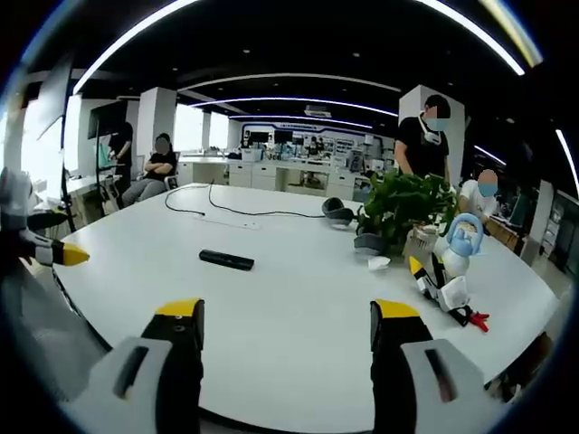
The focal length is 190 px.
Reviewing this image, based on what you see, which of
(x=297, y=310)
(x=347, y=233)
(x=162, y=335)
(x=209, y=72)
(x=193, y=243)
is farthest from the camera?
(x=209, y=72)

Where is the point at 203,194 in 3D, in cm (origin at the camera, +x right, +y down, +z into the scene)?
(-49.4, -13.7, 102.3)

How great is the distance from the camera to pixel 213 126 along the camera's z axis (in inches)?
178.06

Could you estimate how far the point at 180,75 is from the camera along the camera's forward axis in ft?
7.821

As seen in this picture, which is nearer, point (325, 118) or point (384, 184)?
point (384, 184)

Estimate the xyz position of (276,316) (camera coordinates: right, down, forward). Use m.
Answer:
(-0.022, 0.180, 0.317)

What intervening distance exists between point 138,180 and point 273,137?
3633 mm

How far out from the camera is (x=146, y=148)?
2906 millimetres

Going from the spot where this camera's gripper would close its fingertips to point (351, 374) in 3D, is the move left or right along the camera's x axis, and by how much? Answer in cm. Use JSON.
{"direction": "right", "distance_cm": 8.3}

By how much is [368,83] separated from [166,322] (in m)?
3.535

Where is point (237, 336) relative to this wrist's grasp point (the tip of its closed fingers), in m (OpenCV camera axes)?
(-0.096, 0.140, 0.136)

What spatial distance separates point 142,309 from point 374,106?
4451 mm

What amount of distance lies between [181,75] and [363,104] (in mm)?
3696

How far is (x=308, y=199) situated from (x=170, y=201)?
775 mm

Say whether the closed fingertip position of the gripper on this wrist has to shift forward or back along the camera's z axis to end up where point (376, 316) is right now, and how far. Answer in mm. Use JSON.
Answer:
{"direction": "back", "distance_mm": 34}

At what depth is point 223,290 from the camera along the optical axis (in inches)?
14.35

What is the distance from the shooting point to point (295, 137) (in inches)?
181.75

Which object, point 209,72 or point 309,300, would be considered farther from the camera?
point 209,72

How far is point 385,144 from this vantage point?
14.277 feet

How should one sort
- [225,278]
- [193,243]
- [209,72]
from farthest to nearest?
1. [209,72]
2. [193,243]
3. [225,278]

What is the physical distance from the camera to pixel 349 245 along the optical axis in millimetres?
602

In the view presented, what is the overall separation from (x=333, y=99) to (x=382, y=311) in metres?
4.280

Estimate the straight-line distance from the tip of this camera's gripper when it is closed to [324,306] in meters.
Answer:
0.258

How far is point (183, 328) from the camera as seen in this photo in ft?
0.238

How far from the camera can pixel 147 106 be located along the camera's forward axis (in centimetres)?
262.4

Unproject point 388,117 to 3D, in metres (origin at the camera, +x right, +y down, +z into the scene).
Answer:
(2.550, -2.591, 3.888)
